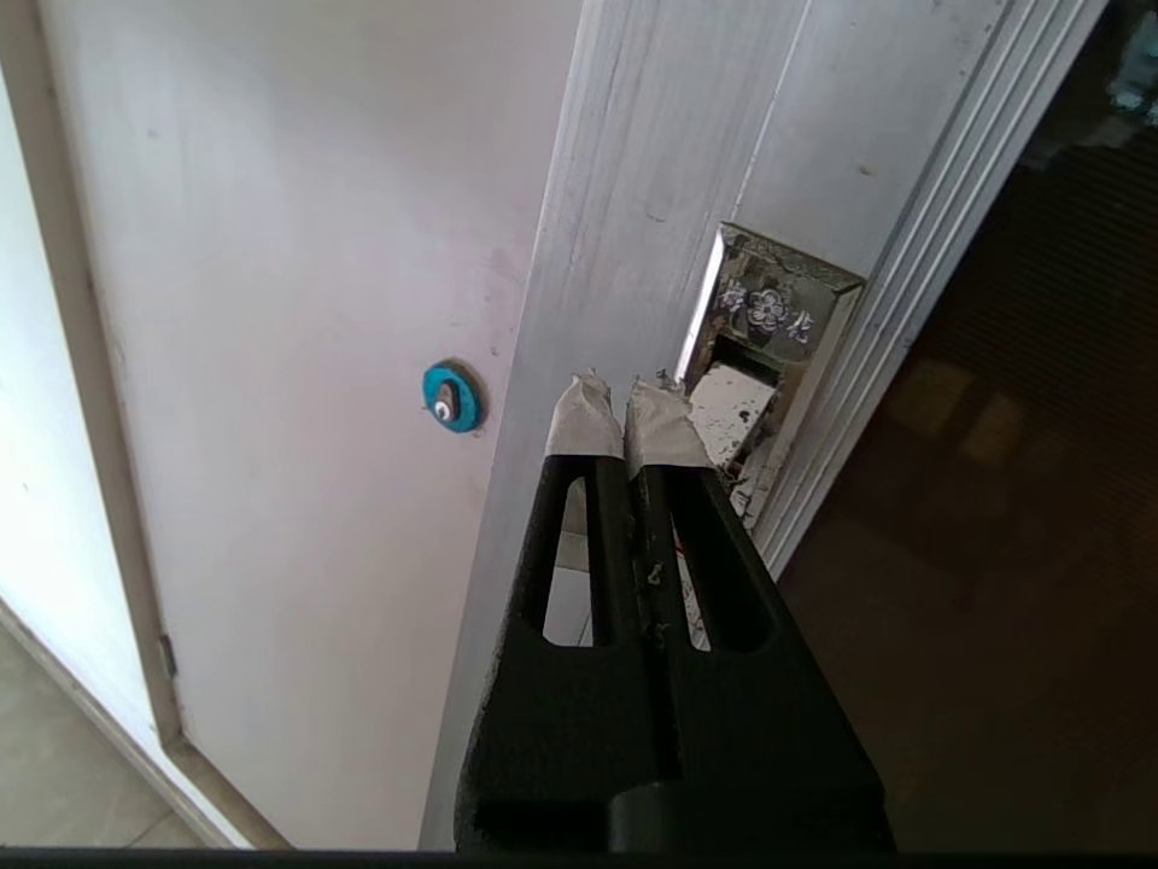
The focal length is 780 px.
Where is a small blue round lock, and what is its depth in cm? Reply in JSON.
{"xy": [450, 394], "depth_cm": 53.8}
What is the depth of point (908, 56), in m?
0.131
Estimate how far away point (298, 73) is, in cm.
51.1
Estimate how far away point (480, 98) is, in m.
0.434
